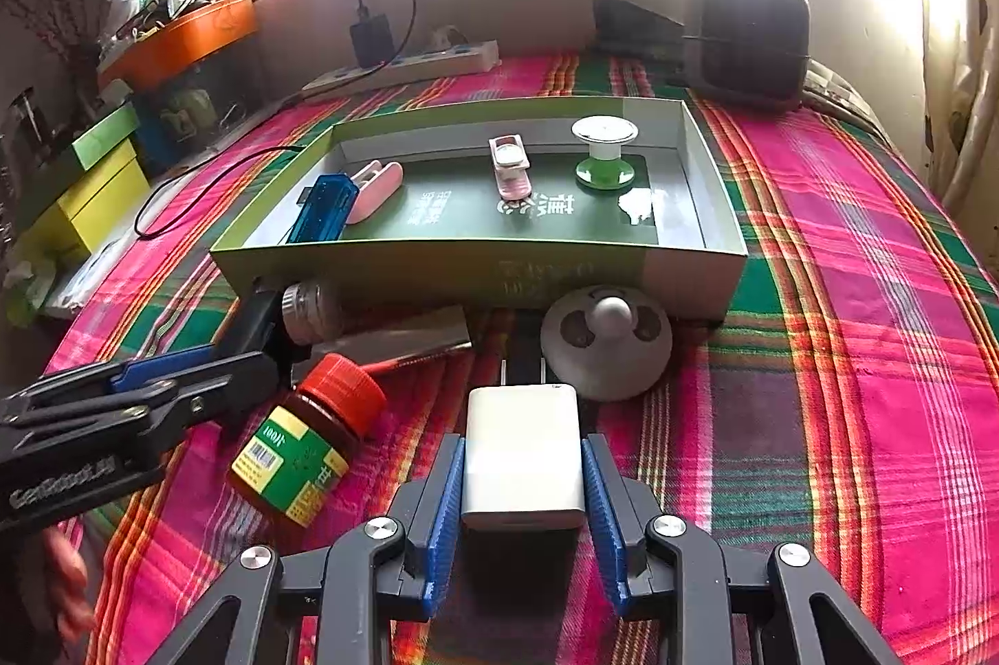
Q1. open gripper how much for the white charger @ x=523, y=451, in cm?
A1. Approximately 3.1 cm.

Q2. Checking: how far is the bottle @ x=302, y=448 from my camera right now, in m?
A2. Approximately 0.109 m.

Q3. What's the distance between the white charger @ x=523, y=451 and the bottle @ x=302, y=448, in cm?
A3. Approximately 6.5 cm.

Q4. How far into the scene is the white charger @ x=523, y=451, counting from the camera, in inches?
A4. Approximately 4.4 in.

